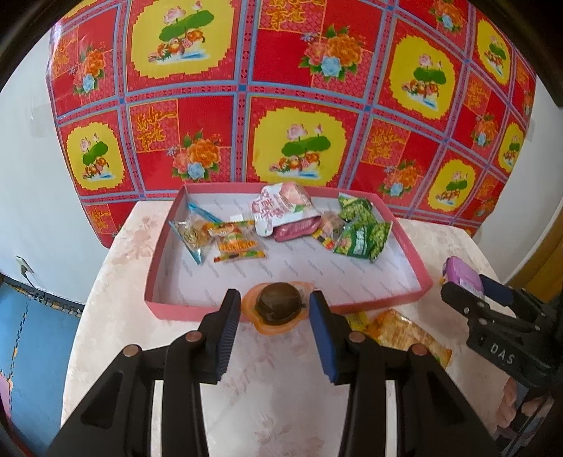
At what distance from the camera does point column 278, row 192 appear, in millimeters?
268 millimeters
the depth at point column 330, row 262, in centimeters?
24.0 centimeters
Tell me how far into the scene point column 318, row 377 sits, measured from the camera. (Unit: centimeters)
14.9 centimeters
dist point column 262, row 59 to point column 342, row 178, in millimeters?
193 millimeters
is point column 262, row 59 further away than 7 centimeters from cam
yes
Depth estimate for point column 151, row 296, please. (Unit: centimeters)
15.6 centimeters
